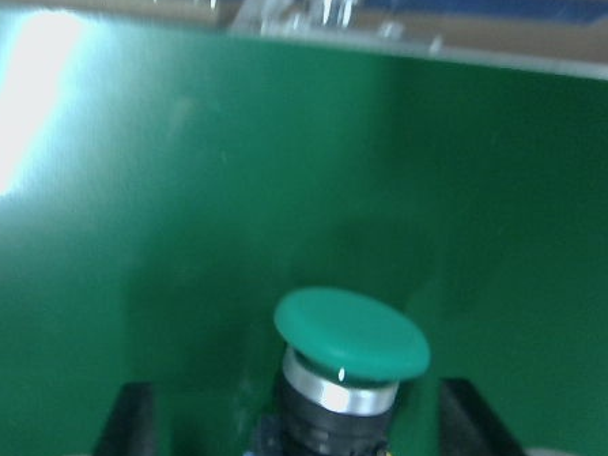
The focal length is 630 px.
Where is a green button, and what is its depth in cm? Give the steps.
Position in the image: (343, 330)
Edge pixels: (278, 303), (426, 366)
Apparent span = √((426 - 278)² + (366 - 303)²) = 161 px
Real span ≈ 3.8 cm
Depth = focal length × real span / apparent span = 630 × 3.8 / 161 = 14.9 cm
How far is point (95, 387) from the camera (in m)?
0.173
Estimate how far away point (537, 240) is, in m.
0.170
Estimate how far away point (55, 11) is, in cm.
15.3
